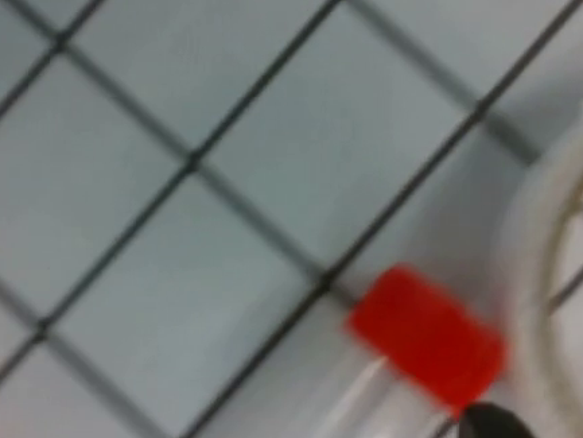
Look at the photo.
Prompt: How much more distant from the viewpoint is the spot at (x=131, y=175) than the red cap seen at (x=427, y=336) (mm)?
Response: 25 mm

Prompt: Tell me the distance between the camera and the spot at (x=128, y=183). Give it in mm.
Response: 175 mm

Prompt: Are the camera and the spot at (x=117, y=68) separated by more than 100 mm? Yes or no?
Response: yes

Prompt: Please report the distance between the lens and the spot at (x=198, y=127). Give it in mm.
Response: 176 mm

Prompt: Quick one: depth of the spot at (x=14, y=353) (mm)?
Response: 171 mm

